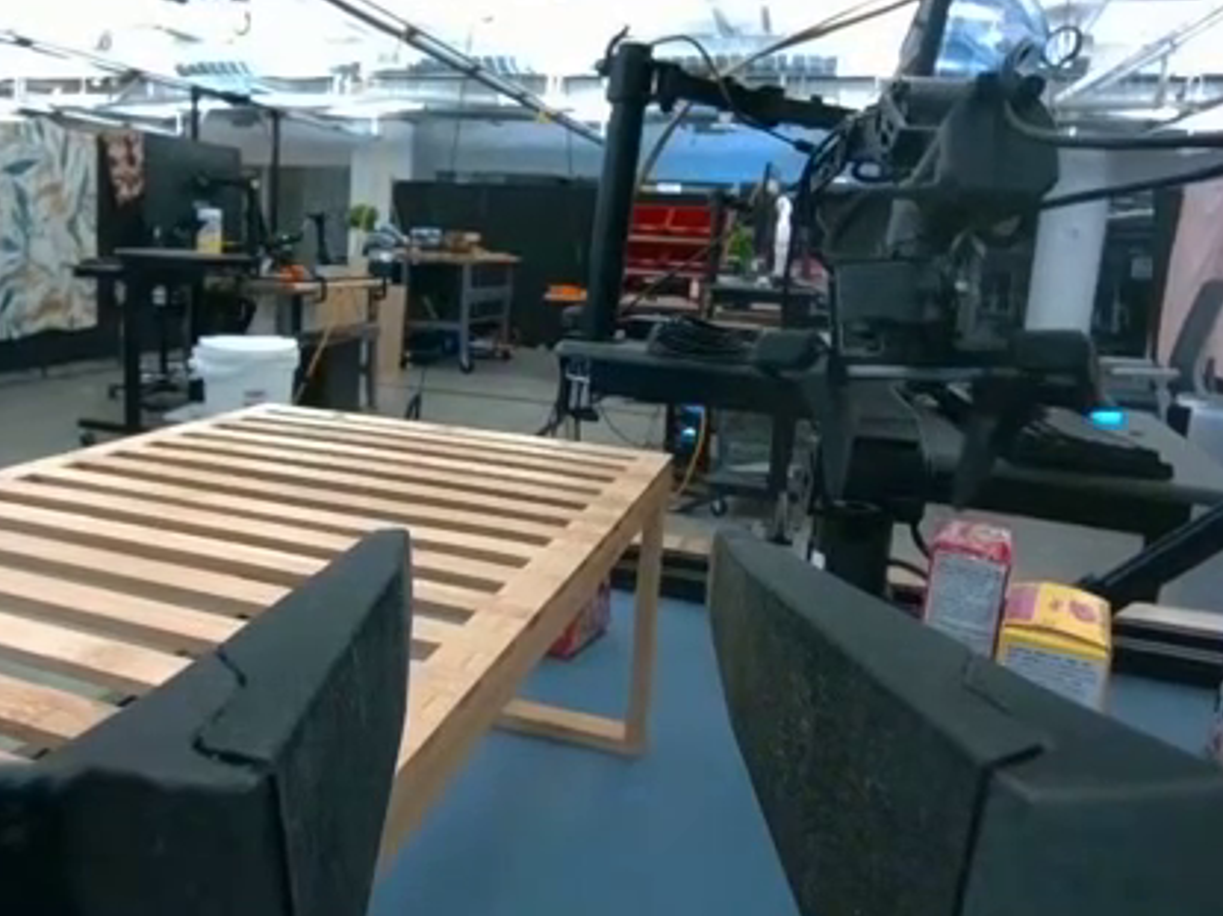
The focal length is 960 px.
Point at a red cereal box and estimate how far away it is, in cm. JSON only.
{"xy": [971, 566], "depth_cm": 38.4}
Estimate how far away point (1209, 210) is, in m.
4.019
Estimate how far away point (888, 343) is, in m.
0.560
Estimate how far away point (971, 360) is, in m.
0.535
